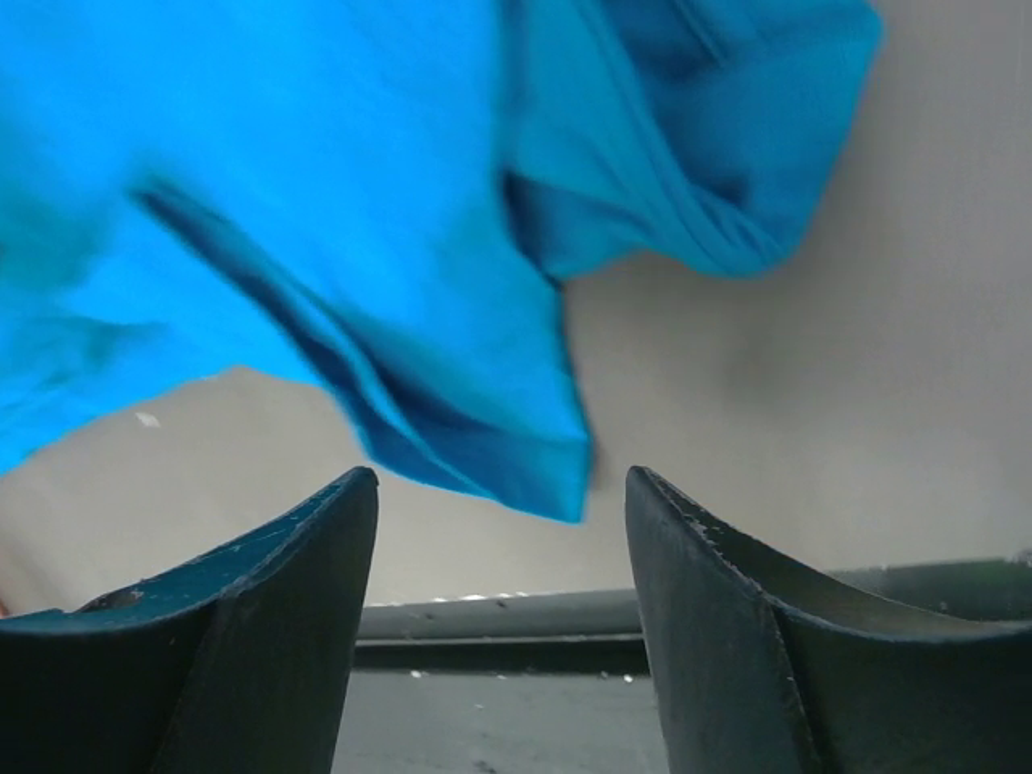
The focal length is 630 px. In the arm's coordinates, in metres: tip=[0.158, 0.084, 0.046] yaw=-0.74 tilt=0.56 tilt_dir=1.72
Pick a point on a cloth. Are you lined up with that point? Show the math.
Cloth: pixel (410, 165)
Where the gripper would land: (560, 403)
Offset right in the image ≈ -0.033 m
Offset up in the image ≈ 0.065 m
Image right, in the arm's axes = (cos(yaw), sin(yaw)) = (cos(-0.74), sin(-0.74)) = (0.738, -0.674)
Image up, in the arm's axes = (-sin(yaw), cos(yaw)) = (0.674, 0.738)
Move = offset right · image right + offset up · image up = -0.033 · (0.738, -0.674) + 0.065 · (0.674, 0.738) = (0.019, 0.070) m
Target = tip + move = (0.158, 0.084) + (0.019, 0.070) = (0.177, 0.154) m
Distance to move = √(0.019² + 0.070²) = 0.073 m
Lined up (within 0.02 m)? 0.073 ≥ 0.02, so no
